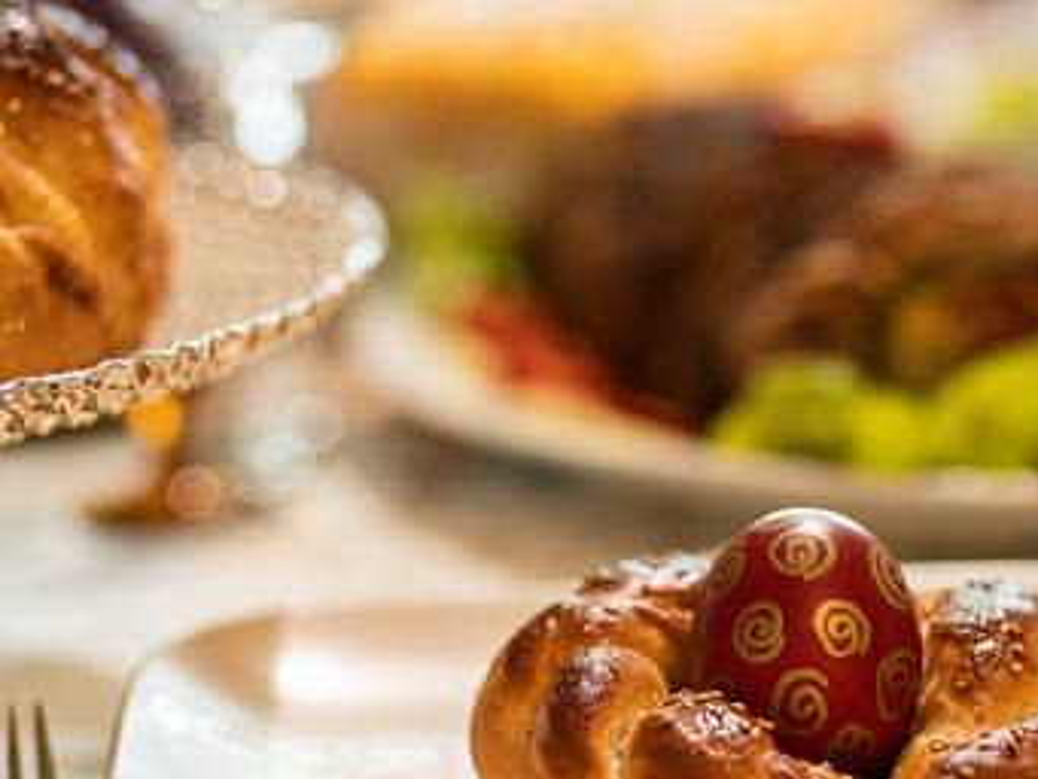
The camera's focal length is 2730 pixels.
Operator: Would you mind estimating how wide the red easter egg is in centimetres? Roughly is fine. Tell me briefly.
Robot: The red easter egg measures 4 cm across.
